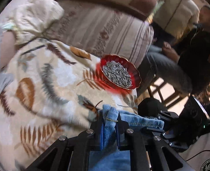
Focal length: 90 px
Tell me how far into the scene the jeans near 110,122 sits, measured from the camera. (in cm) Answer in a sentence.
Answer: Seen from the camera, the jeans near 110,122 lie at a depth of 10.0 cm.
Tell me the distance from the viewpoint to the leaf-print blanket near 43,93. (in cm) Answer in a sentence.
Answer: Measured from the camera, the leaf-print blanket near 43,93 is 23.2 cm away.
Can you tell how far the surface at 88,47 is from the camera? (in cm) Answer in a sentence.
Answer: The surface at 88,47 is at a depth of 43.6 cm.
Of the surface at 44,88 and the surface at 84,116, which one is farther from the camera? Answer in a sentence.
Answer: For the surface at 84,116 versus the surface at 44,88, the deeper object is the surface at 44,88.
How much depth separates the surface at 90,89 from the surface at 90,45? (in cm) Answer in a sentence.
Answer: From the viewpoint, the surface at 90,45 is farther than the surface at 90,89 by approximately 11.7 cm.
what depth is the surface at 131,67 at
(in cm) Answer in a sentence.
Answer: As far as I can tell, the surface at 131,67 is 44.2 cm from the camera.
If you measured straight from the leaf-print blanket near 43,93 to the surface at 88,47 with a ruler, what would you get? (in cm) Answer in a sentence.
Answer: The surface at 88,47 lies at a distance from the leaf-print blanket near 43,93 of about 32.0 cm.
How far apart are the surface at 131,67 and the jeans near 110,122 in real space, point to point? (in cm) Answer in a sentence.
Answer: The straight-line distance between the surface at 131,67 and the jeans near 110,122 is 39.1 cm.
